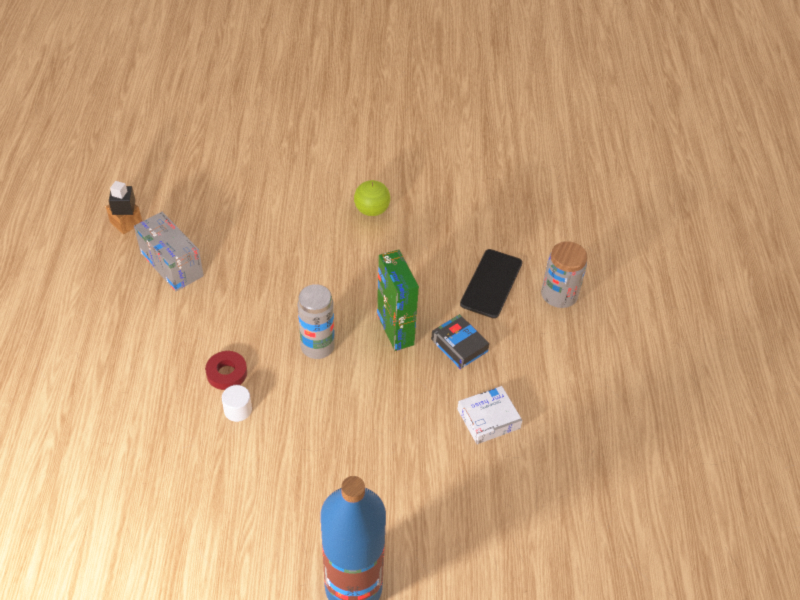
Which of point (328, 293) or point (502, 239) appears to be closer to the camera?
point (328, 293)

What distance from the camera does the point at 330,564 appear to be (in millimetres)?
1340

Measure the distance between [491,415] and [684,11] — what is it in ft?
4.516

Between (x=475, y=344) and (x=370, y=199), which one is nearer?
(x=475, y=344)

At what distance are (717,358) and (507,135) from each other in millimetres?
693

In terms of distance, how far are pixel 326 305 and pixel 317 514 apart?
34.5 cm

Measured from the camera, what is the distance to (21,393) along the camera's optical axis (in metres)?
1.672

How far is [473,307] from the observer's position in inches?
71.61

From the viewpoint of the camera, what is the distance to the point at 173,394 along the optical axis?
1.682 m

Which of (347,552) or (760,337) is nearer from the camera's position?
(347,552)

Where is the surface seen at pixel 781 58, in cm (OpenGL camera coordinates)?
(93.2, 59.0, -236.3)

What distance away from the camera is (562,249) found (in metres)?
1.771

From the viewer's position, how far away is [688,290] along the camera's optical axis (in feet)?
6.152

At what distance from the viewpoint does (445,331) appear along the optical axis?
1.755 metres

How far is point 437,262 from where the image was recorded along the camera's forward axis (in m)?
1.899

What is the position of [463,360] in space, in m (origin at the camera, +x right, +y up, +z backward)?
(0.113, -0.108, -1.720)

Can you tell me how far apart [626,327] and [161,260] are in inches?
34.49

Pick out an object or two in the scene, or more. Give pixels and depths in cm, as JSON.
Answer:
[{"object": "cylinder", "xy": [236, 403], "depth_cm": 162.4}, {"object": "box", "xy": [489, 415], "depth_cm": 164.4}]
